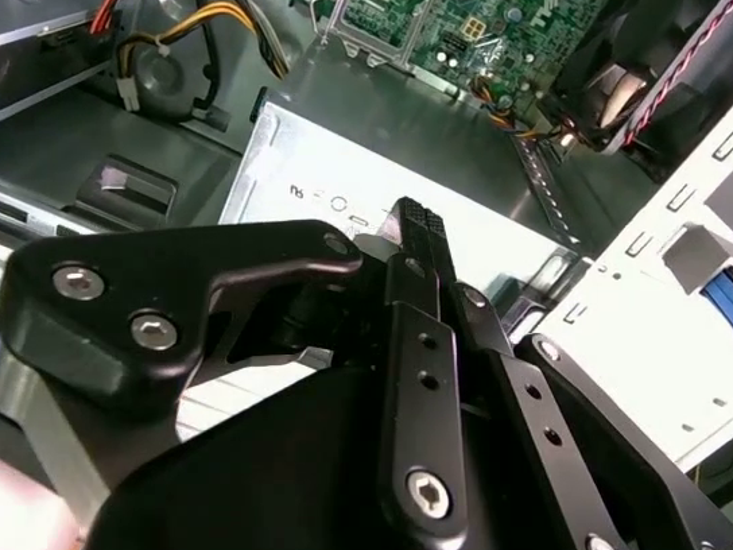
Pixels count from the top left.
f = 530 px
How far does the camera sit from the point at column 249, row 438 in metres? Answer in a sentence.
The camera sees the point at column 249, row 438 at a depth of 0.071 metres.

How far does the camera sit from the point at column 19, row 348 in metres? Answer in a sentence.
The camera sees the point at column 19, row 348 at a depth of 0.070 metres.

How far does the camera sit from the point at column 586, row 232 in metres? Answer in a sentence.
The camera sees the point at column 586, row 232 at a depth of 0.235 metres.

How far does the camera sit from the point at column 255, row 495 in metres? Answer in a sentence.
The camera sees the point at column 255, row 495 at a depth of 0.064 metres.

How far does the camera sit from the point at column 710, row 88 in metres? Answer in a sentence.
The camera sees the point at column 710, row 88 at a depth of 0.174 metres.

How far does the camera sit from the point at column 663, row 533 in metres? Answer in a sentence.
The camera sees the point at column 663, row 533 at a depth of 0.084 metres.

Tell me how far into the scene the point at column 491, row 250 sits, measured from the camera. I need it in metres. Answer in a sentence.
As far as I can tell, the point at column 491, row 250 is 0.220 metres from the camera.

